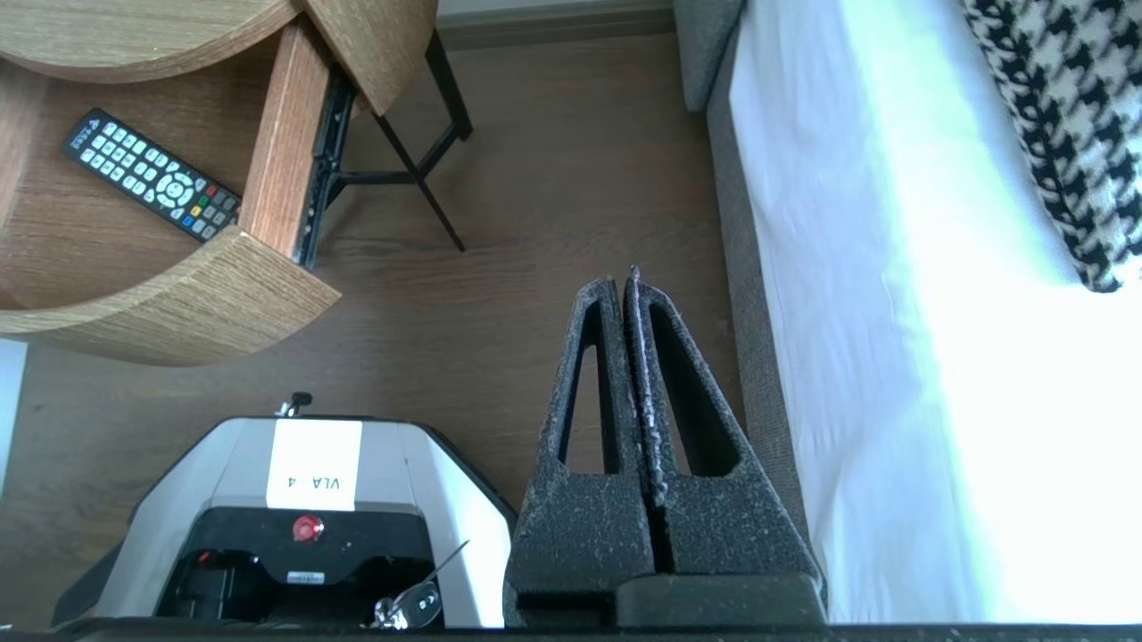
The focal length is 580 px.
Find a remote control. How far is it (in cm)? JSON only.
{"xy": [109, 148], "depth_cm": 48.9}
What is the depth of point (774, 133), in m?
0.57
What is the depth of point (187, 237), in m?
0.51
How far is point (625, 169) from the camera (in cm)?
98.5
